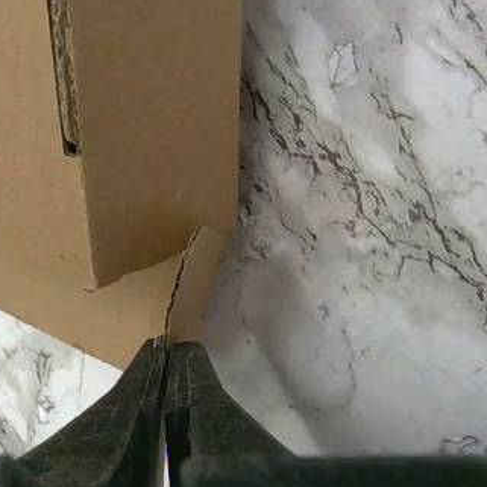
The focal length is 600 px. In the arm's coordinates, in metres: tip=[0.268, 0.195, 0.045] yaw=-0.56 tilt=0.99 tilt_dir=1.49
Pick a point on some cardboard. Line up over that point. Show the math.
Cardboard: pixel (29, 85)
Going straight down, the gripper lands at: (240, 334)
Offset right in the picture ≈ -0.008 m
Offset up in the picture ≈ 0.059 m
Picture right, in the arm's axes = (cos(yaw), sin(yaw)) = (cos(-0.56), sin(-0.56)) = (0.847, -0.531)
Picture up, in the arm's axes = (-sin(yaw), cos(yaw)) = (0.531, 0.847)
Move = offset right · picture right + offset up · picture up = -0.008 · (0.847, -0.531) + 0.059 · (0.531, 0.847) = (0.025, 0.054) m
Goal = tip + move = (0.268, 0.195) + (0.025, 0.054) = (0.293, 0.249) m
Distance to move = √(0.025² + 0.054²) = 0.060 m
Already lined up (within 0.02 m)? 0.060 ≥ 0.02, so no
